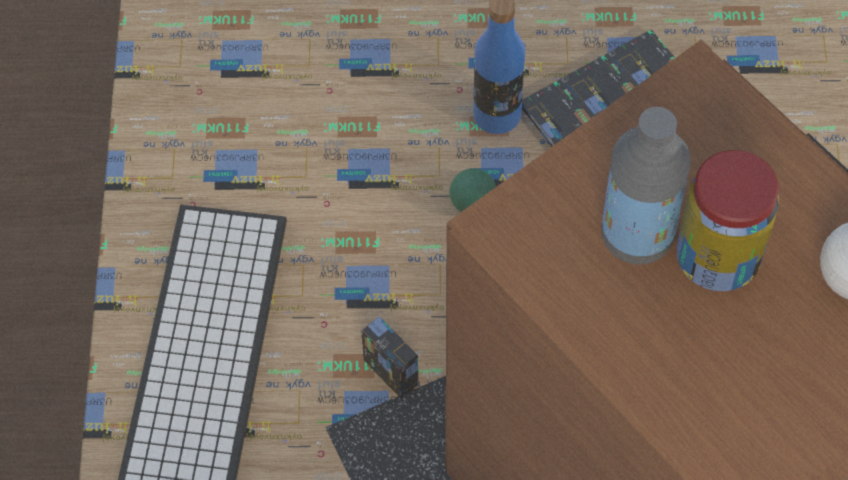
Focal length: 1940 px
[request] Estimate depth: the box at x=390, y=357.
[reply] 216 centimeters
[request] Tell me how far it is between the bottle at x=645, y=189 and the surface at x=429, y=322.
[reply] 74 centimeters
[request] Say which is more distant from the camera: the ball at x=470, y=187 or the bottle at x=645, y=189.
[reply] the ball
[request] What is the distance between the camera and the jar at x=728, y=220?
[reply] 155 centimeters
